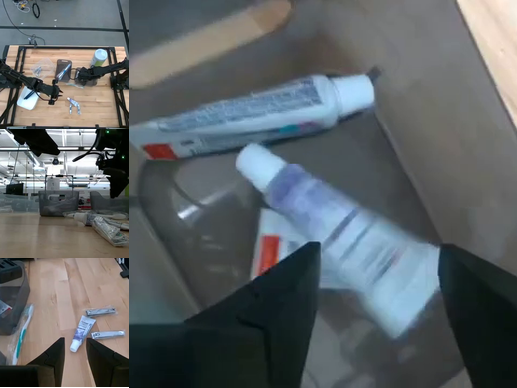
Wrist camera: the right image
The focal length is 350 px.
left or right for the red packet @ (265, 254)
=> left
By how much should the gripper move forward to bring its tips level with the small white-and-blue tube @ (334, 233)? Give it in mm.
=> approximately 41 millimetres
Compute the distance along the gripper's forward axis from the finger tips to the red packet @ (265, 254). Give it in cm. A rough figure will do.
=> approximately 4 centimetres
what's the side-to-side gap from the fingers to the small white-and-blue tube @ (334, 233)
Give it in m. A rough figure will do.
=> left: 0.02 metres
